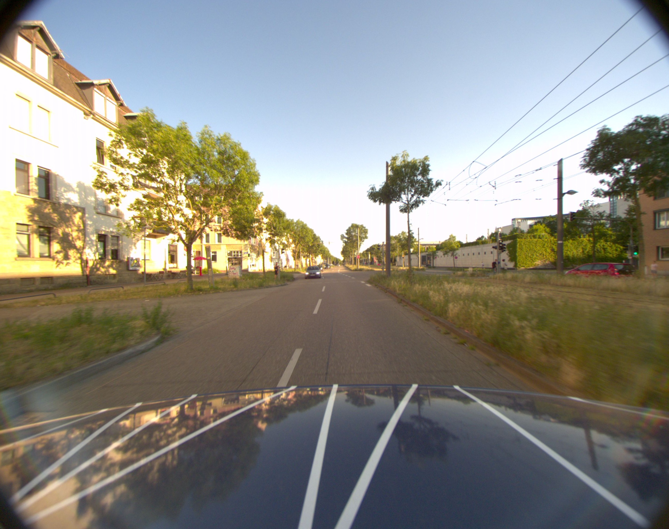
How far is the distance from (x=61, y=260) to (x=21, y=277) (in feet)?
6.83

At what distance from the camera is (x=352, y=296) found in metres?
11.2

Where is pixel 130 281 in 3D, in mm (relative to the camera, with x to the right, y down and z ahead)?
(-16546, 1157, 18894)

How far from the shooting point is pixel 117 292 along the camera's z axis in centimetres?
1329

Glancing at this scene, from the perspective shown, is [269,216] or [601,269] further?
[269,216]

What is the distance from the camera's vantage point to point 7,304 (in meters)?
9.75

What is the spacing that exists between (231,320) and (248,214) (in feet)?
22.1

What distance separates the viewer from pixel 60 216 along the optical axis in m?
14.1

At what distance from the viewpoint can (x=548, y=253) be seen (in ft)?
144

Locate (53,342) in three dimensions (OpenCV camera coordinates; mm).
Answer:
(-5509, 1466, 4576)

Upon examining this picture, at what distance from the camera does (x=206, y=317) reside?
25.9ft

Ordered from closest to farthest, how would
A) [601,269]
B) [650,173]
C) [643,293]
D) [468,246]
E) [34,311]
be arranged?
[34,311] → [643,293] → [650,173] → [601,269] → [468,246]

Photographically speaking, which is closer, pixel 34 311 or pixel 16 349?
pixel 16 349

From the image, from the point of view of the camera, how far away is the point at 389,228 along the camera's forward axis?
16.3 metres

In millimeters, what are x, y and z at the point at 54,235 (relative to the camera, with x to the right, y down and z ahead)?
(-16608, -1845, 13853)

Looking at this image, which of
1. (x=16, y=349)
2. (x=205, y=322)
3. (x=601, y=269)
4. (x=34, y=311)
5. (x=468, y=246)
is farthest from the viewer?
(x=468, y=246)

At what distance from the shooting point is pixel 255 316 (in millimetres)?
7882

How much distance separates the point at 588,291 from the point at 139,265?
29.3 m

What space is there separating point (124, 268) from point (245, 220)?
13.1 m

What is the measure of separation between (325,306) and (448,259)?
73.2 metres

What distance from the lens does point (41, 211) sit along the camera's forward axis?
13.3 metres

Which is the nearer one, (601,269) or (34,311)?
(34,311)

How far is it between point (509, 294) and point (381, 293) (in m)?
6.01
